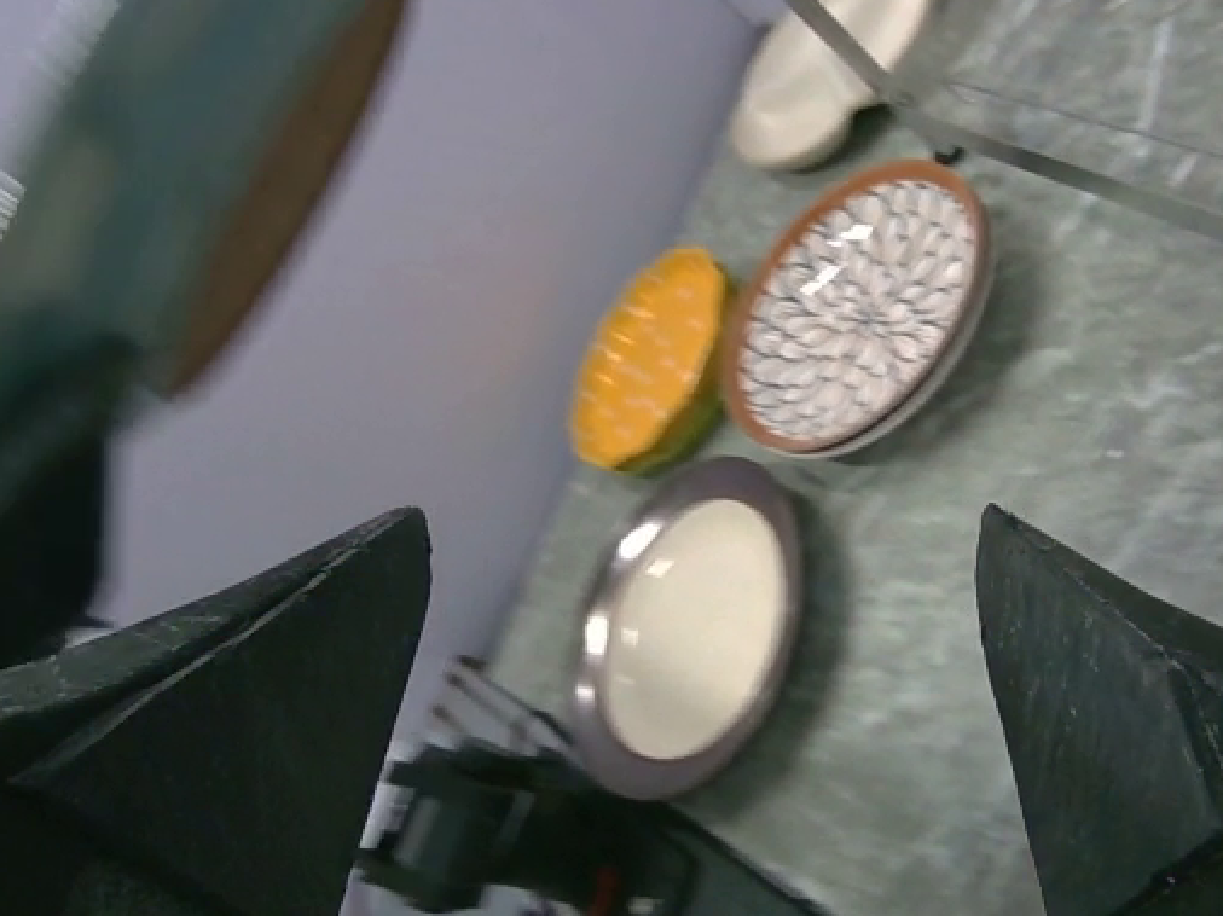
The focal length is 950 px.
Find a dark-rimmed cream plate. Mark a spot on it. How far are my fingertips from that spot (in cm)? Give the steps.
Where the fingertips would meet: at (697, 536), depth: about 14.9 cm
Dark-rimmed cream plate: at (690, 622), depth: about 62.4 cm
Ahead = object depth - fingertip depth = 62.4 - 14.9 = 47.5 cm
Right of the fingertips: about -2.2 cm
Down from the fingertips: about 11.5 cm
Total distance = sqrt(ahead^2 + right^2 + down^2) = sqrt(47.5^2 + (-2.2)^2 + 11.5^2) = 48.9 cm
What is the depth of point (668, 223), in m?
0.963
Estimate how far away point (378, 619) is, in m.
0.128
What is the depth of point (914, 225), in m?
0.607
